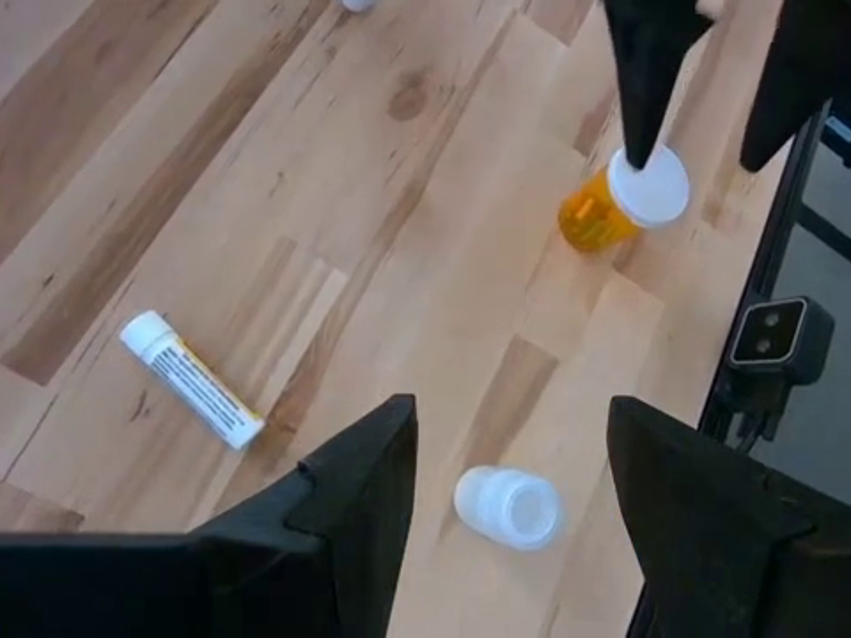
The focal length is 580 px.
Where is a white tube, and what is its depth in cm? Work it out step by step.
Location: (194, 380)
Opposite edges: (131, 319), (251, 439)
Size in the image = √((251 − 131)² + (439 − 319)²) = 170 px
Actual size ≈ 7.5 cm
Distance = focal length × actual size ÷ size in the image = 580 × 7.5 ÷ 170 = 25.6 cm
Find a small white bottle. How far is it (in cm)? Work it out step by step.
Location: (507, 505)
Opposite edges: (496, 543), (521, 469)
Size in the image = √((521 − 496)² + (543 − 469)²) = 78 px
Actual size ≈ 3.5 cm
Distance = focal length × actual size ÷ size in the image = 580 × 3.5 ÷ 78 = 26.0 cm
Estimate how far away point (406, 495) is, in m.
0.094
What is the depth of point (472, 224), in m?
0.329
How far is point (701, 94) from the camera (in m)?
0.404
